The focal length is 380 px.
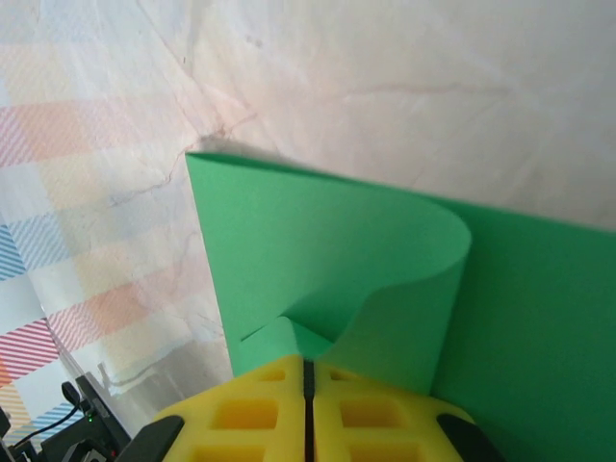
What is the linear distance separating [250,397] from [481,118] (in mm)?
59

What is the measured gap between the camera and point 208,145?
0.313ft

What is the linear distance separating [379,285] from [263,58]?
4.8 cm

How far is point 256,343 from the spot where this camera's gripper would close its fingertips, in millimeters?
22

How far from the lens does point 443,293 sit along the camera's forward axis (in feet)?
0.198

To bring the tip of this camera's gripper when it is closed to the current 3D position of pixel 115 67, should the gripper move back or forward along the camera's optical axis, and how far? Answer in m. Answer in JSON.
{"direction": "forward", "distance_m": 0.026}

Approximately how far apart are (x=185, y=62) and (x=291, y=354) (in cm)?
7.5

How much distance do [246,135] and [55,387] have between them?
2.682 feet

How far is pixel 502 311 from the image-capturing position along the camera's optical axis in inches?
2.15

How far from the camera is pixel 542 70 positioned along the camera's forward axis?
4.2cm

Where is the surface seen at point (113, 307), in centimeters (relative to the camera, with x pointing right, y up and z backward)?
(-12.0, -4.7, -23.7)

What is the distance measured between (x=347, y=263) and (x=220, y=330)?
0.072 m

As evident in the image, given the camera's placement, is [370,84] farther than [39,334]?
No

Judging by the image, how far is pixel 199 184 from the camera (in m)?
0.099

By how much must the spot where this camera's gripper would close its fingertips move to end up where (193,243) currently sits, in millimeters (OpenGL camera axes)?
(-36, 32, -28)

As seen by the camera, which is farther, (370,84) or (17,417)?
(17,417)

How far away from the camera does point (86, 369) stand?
456 millimetres

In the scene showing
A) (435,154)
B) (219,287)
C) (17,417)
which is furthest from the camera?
(17,417)

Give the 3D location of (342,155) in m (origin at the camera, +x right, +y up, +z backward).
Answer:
(0.007, 0.013, -0.066)

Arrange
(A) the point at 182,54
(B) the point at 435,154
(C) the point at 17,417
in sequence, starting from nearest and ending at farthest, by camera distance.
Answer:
(B) the point at 435,154, (A) the point at 182,54, (C) the point at 17,417

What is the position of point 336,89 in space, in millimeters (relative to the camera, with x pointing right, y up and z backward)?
(5, 24, -62)

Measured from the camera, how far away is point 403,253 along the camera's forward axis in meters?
0.063

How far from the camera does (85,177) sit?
18.3 cm

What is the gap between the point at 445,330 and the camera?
63 mm

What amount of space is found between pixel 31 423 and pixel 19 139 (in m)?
0.644

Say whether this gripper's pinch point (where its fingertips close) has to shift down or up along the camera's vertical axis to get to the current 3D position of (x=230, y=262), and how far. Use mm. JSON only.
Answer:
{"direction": "up", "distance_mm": 27}

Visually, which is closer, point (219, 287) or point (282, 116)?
point (282, 116)
